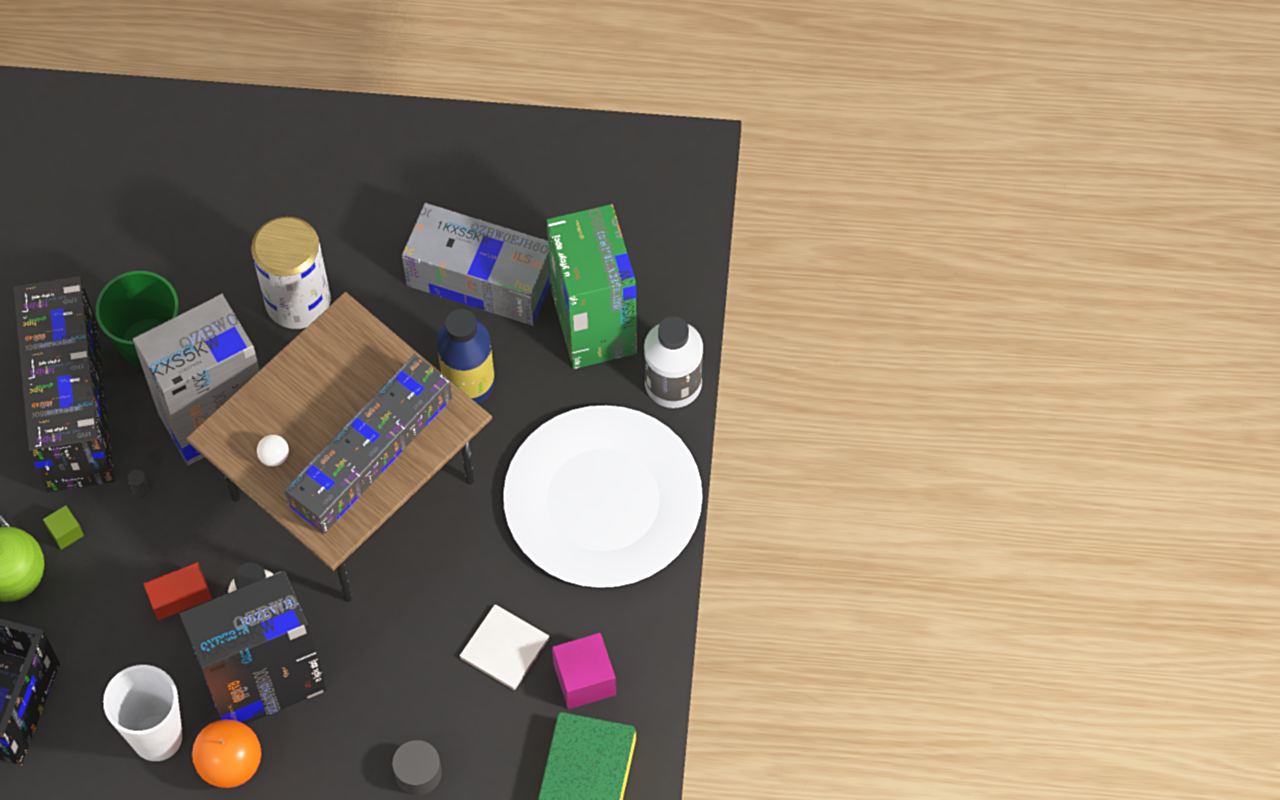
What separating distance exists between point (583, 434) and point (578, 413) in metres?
0.022

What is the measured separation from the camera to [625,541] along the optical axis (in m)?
3.031

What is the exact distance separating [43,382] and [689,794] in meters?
1.020

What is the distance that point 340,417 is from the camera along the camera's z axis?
2934 millimetres

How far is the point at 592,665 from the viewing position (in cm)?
292.9

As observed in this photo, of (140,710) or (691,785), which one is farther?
(691,785)

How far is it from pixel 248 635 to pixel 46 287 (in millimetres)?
460

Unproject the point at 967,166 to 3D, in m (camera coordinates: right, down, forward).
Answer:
(0.421, -0.300, 4.006)

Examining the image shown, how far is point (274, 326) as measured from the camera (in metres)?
3.140

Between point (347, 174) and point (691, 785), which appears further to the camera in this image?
point (691, 785)

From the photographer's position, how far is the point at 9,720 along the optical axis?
2.870 metres

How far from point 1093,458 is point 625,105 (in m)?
0.767

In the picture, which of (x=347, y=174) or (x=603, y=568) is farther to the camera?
(x=347, y=174)

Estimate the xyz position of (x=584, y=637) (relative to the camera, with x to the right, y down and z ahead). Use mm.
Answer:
(-52, 224, 2942)

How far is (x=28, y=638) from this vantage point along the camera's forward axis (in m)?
2.921

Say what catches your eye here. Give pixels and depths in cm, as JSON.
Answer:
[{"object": "box", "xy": [368, 443], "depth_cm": 287.9}, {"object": "cup", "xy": [145, 711], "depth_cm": 294.4}]

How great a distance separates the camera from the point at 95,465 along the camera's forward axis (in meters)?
3.026

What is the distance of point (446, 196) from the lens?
3.203m
